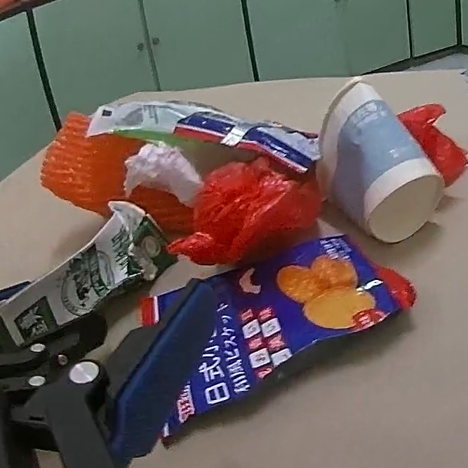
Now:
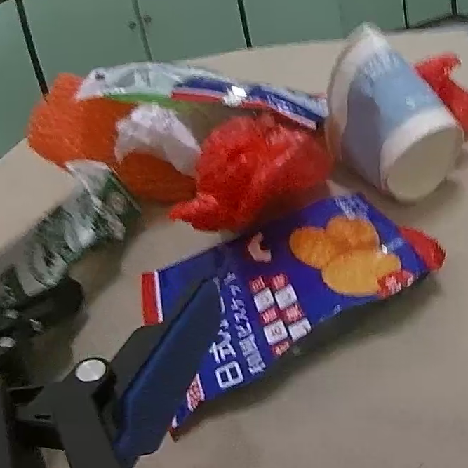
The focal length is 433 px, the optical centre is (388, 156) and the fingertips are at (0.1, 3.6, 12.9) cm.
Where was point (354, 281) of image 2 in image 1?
[332, 316]
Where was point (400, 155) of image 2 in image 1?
[381, 202]
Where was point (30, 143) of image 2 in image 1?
[43, 171]
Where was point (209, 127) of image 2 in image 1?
[210, 165]
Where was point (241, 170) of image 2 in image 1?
[235, 211]
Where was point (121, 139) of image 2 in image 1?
[129, 174]
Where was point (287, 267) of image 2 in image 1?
[273, 301]
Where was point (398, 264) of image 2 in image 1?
[372, 303]
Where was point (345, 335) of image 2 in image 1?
[323, 363]
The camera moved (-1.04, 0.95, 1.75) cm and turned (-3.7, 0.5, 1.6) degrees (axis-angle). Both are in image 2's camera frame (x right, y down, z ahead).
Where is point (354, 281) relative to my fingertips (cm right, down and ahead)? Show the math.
In image 1: (332, 316)
Lens distortion: too large to triangulate
Estimated depth ≈ 16.4 cm
Right of the camera ≈ -1.3 cm
Down from the camera ≈ 4.9 cm
From the fingertips = (right, down, depth) - fingertips = (-1.3, 4.9, 16.4) - (0.1, 3.6, 12.9) = (-1.4, 1.3, 3.5) cm
Would the fingertips close on that exact spot? no
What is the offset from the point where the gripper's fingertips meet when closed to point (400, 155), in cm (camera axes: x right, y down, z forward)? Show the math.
In image 1: (381, 202)
Lens distortion: small
Without the rotation = (381, 202) rotated by (3.7, -0.5, -1.6) degrees = (378, 174)
Disparity in x = 378 - 400 = -22 px
Pixels from centre = 378 - 388 = -10 px
Depth = (focal length * move right - pixels from centre * move ahead) / disparity = (433 * (-1.04) - (-10) * 1.75) / (-22) = (-450.32 - (-17.5)) / (-22) = -432.82 / (-22) = 19.7 cm
Right of the camera = (x - centre x) * depth / focal length = (400 - 388) * 19.7 / 433 = 0.5 cm
Down from the camera = (y - centre y) * depth / focal length = (155 - 156) * 19.7 / 433 = 0.0 cm
From the fingertips = (right, down, depth) - fingertips = (0.5, 0.0, 19.7) - (0.1, 3.6, 12.9) = (0.4, -3.6, 6.8) cm
Would the fingertips close on that exact spot? no
